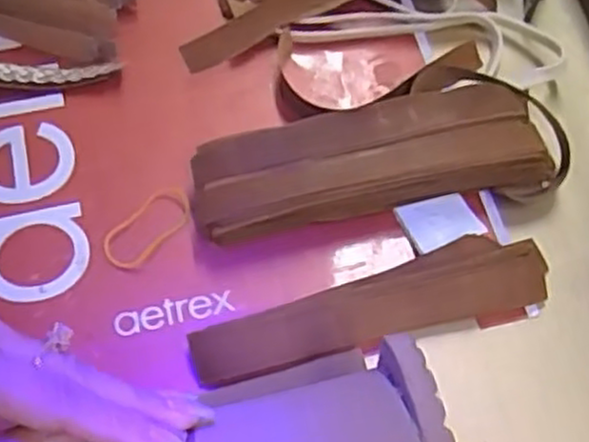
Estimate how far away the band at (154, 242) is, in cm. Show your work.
Edges: (109, 263), (186, 197)
Actual size ≈ 5.5 cm
Apparent size = √((186 - 109)² + (263 - 197)²) = 101 px
Focal length ≈ 740 px
Depth = focal length · actual size / apparent size = 740 · 5.5 / 101 = 40.3 cm
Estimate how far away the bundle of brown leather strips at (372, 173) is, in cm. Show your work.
Edges: (192, 194), (539, 132)
Actual size ≈ 18.8 cm
Apparent size = √((539 - 192)² + (194 - 132)²) = 352 px
Depth = focal length · actual size / apparent size = 740 · 18.8 / 352 = 39.5 cm
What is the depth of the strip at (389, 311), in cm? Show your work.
Edges: (192, 366), (545, 259)
Actual size ≈ 18.6 cm
Apparent size = √((545 - 192)² + (366 - 259)²) = 369 px
Depth = focal length · actual size / apparent size = 740 · 18.6 / 369 = 37.3 cm
